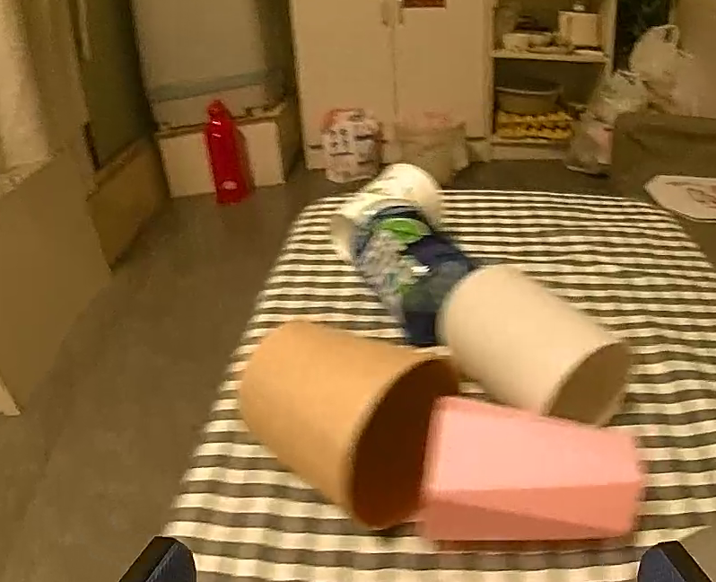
Say the depth of the spot at column 321, row 151. (in centimeters) Roughly is fine. Write numbers in words.
Two hundred twelve centimetres.
Find the real distance, not the image one, between the spot at column 411, row 475 and the spot at column 328, row 3. (in centimeters) Roughly is fine. Write numbers in words.
One hundred ninety-five centimetres.
Say the depth of the spot at column 411, row 475. (in centimeters) Roughly is fine. Write numbers in words.
Twenty-six centimetres.
